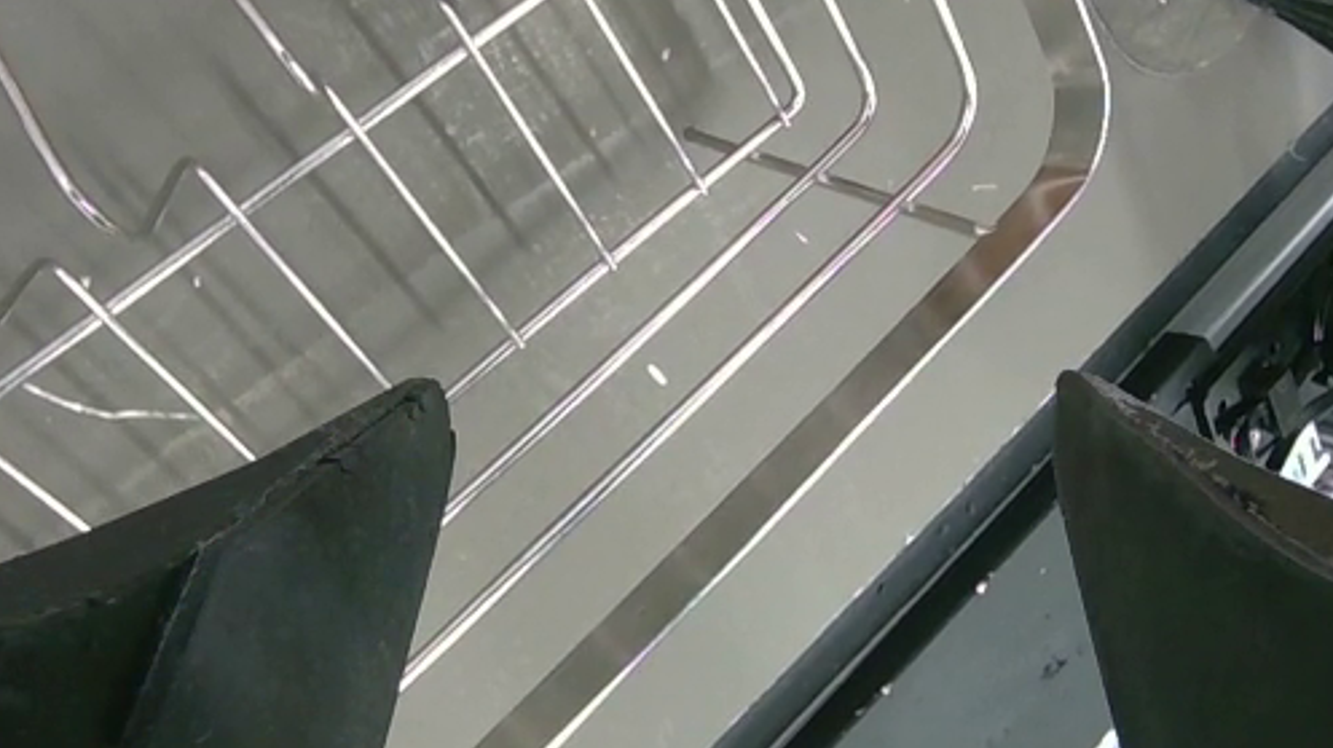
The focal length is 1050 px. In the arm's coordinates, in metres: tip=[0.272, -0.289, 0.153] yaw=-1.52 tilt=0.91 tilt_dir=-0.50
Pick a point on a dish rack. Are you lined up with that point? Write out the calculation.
Dish rack: at (336, 57)
Where the gripper would land, going straight down: (452, 287)
Error right in the picture ≈ -0.026 m
Error up in the picture ≈ 0.055 m
Picture right, in the arm's axes = (cos(yaw), sin(yaw)) = (cos(-1.52), sin(-1.52)) = (0.051, -0.999)
Picture up, in the arm's axes = (-sin(yaw), cos(yaw)) = (0.999, 0.051)
Move = error right × picture right + error up × picture up = -0.026 × (0.051, -0.999) + 0.055 × (0.999, 0.051) = (0.054, 0.029) m
New position = tip + move = (0.272, -0.289) + (0.054, 0.029) = (0.326, -0.260) m
Length of the move = √(0.054² + 0.029²) = 0.061 m
Lined up (within 0.02 m)? 0.061 ≥ 0.02, so no
